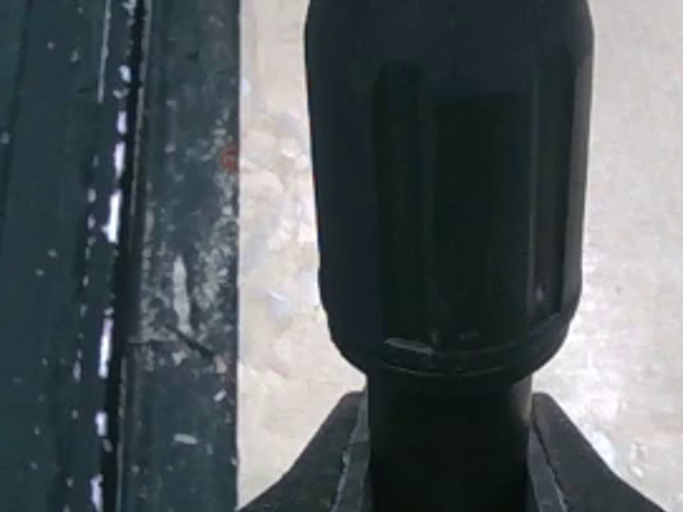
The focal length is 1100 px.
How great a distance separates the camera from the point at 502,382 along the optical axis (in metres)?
0.102

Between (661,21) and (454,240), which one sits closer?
(454,240)

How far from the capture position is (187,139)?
0.390 meters

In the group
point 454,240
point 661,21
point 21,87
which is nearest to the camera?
point 454,240

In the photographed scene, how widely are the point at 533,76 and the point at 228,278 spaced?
286 mm

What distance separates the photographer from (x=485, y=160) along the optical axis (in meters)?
0.089

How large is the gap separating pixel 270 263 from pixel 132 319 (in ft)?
0.164

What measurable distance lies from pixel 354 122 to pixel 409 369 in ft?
0.079

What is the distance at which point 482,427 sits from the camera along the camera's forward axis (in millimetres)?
104

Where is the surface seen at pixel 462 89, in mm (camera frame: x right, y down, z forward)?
(10, -13, 86)

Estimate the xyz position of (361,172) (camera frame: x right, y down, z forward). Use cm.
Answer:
(0.2, -0.7, 9.3)

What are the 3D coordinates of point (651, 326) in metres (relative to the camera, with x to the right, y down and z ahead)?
(0.093, 0.021, 0.322)

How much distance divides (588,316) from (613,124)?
0.068 meters

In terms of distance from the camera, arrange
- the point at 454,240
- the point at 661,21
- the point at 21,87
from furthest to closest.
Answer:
the point at 21,87 > the point at 661,21 > the point at 454,240

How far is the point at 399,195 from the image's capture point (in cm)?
9.2

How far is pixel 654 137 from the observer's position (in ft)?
1.141

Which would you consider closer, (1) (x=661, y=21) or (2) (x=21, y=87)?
(1) (x=661, y=21)

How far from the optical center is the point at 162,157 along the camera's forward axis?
15.35 inches

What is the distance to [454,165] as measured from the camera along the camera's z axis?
0.089 metres

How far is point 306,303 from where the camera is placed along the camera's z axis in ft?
1.127

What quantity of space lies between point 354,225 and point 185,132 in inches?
11.92
